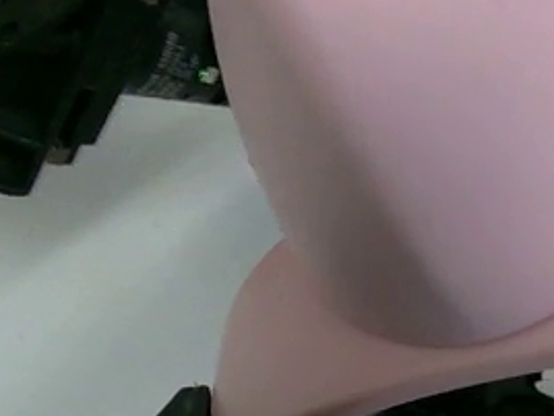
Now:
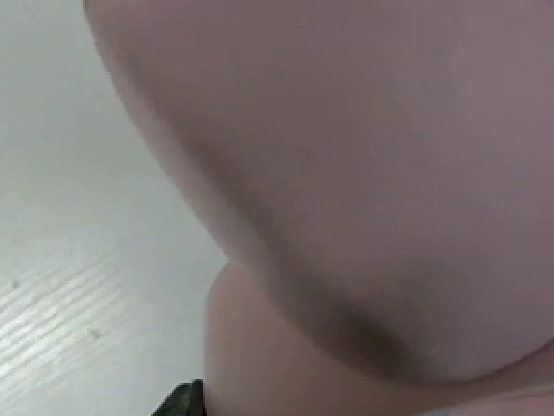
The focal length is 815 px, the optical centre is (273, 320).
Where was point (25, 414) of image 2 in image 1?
out of view
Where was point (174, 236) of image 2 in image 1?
out of view
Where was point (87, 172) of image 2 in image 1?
out of view
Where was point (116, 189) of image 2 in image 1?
out of view
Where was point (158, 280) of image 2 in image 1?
out of view
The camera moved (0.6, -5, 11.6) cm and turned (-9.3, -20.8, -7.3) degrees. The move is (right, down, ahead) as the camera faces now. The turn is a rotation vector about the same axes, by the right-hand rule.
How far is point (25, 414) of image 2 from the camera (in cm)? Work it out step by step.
Same point in image 1: out of view, so can't triangulate
Depth by eye ~ 39.6 cm
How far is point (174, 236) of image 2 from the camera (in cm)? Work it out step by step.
Same point in image 1: out of view, so can't triangulate
Depth by eye ~ 40.5 cm
